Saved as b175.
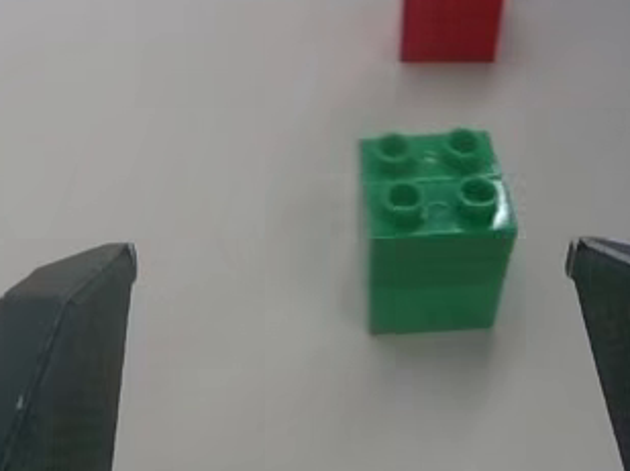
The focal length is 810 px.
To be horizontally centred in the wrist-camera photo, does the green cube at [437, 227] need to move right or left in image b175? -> Left
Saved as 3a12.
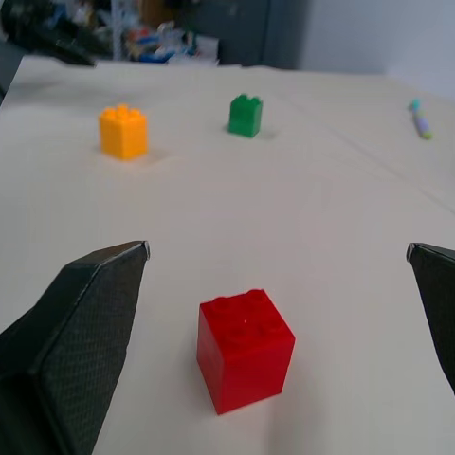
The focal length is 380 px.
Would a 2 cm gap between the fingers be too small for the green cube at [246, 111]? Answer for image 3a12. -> Yes
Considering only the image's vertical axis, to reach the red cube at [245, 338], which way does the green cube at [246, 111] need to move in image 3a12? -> Down
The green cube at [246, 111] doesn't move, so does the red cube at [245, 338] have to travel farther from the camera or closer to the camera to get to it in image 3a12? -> Farther
